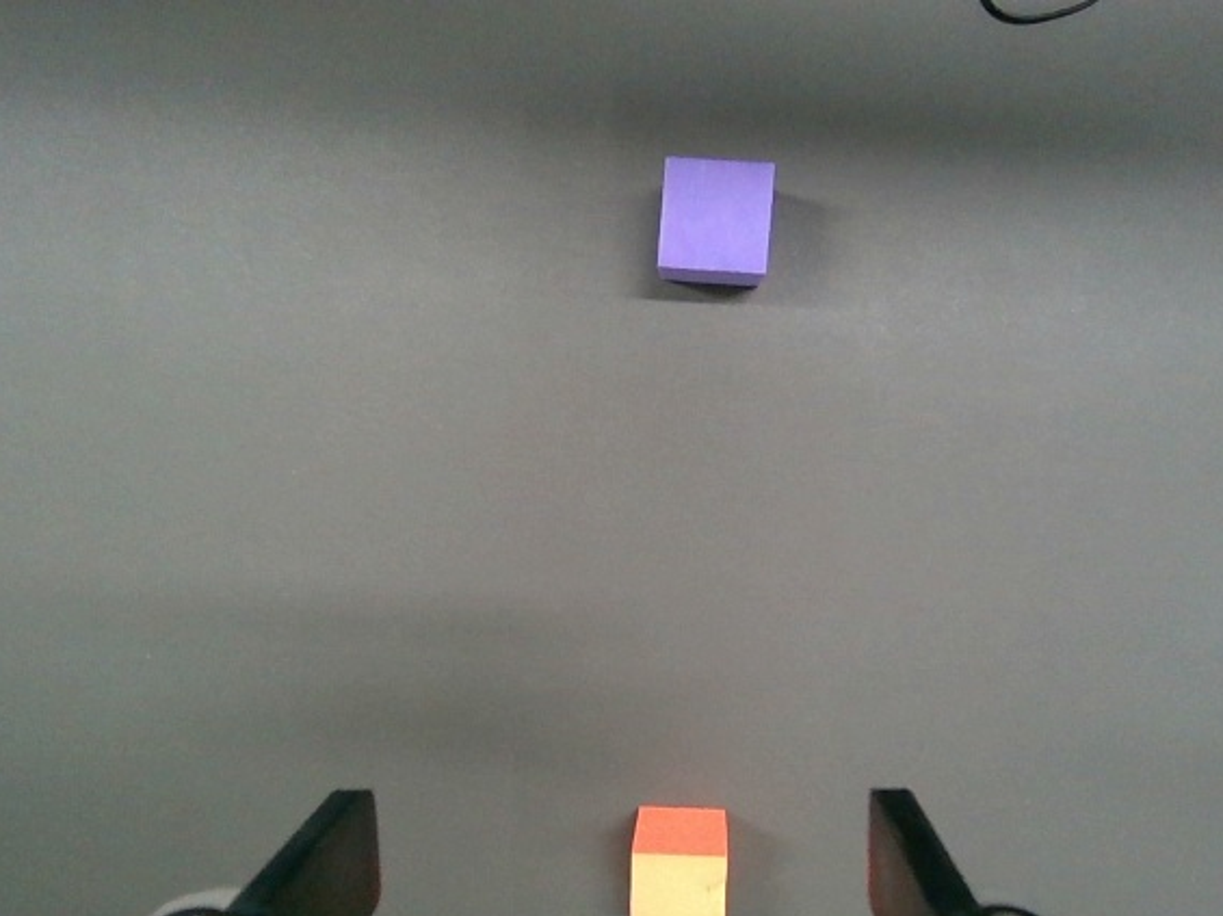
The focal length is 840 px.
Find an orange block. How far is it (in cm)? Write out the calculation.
Pixel: (678, 873)
Endpoints: (630, 877), (728, 877)
Span in the image = 728 - 630 = 98 px
Actual span ≈ 6.1 cm
Depth = focal length * actual span / span in the image = 840 * 6.1 / 98 = 52.3 cm
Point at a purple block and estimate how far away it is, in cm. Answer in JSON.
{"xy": [719, 219], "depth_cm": 46.4}
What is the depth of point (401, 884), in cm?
60.0
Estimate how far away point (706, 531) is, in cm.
55.0
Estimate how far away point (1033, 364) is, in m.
0.523
